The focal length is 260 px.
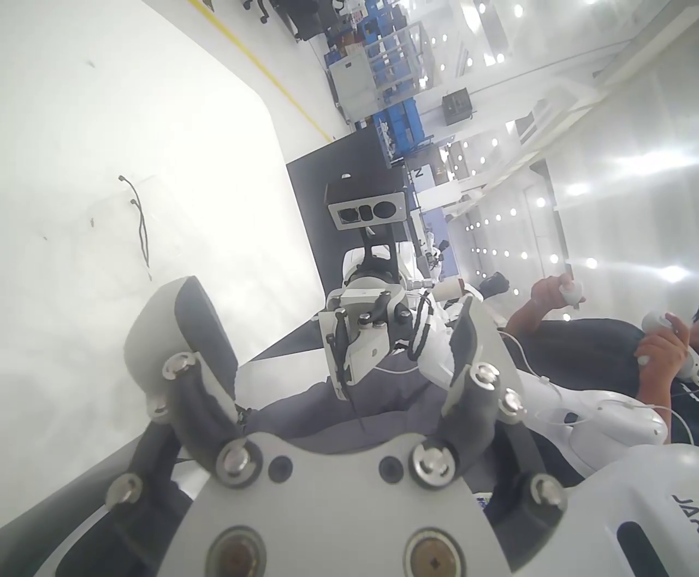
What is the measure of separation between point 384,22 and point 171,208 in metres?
6.099

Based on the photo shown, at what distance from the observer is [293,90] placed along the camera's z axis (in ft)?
9.918

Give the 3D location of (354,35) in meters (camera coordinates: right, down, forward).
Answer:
(0.293, -4.657, 4.538)

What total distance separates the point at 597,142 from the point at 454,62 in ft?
9.521

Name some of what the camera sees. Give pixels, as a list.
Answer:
- held zip tie (344, 383)

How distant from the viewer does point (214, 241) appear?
0.401 m

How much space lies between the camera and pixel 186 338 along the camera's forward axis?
0.079m

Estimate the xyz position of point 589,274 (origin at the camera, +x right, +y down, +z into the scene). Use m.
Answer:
(4.551, -0.273, 4.493)

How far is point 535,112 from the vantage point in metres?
4.485

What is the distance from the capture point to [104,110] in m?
0.281

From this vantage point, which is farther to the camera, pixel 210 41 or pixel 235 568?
pixel 210 41

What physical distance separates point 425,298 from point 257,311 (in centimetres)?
28.6

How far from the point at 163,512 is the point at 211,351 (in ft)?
0.142

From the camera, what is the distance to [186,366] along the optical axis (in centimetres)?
7.3

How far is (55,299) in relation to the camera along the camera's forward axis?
0.680ft

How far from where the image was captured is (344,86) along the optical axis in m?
4.985

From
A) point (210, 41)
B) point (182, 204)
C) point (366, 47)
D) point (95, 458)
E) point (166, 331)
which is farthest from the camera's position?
point (366, 47)

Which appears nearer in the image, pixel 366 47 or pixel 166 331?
pixel 166 331
